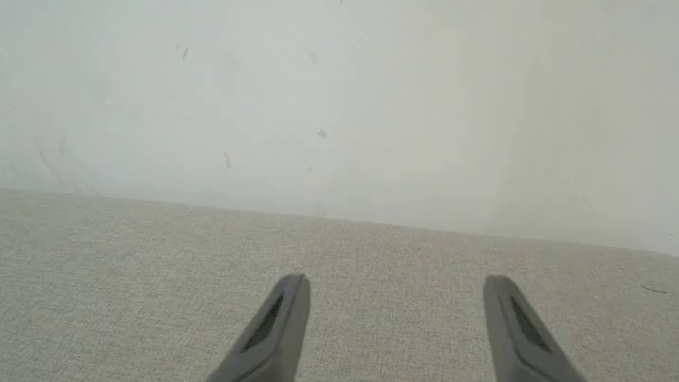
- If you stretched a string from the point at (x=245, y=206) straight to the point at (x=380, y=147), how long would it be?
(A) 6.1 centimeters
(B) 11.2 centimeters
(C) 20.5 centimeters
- C
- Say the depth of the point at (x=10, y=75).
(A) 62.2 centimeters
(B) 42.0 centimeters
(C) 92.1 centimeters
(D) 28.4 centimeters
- A
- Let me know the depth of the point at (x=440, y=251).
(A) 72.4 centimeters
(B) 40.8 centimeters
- B
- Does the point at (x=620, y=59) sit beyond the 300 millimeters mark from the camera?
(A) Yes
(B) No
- A
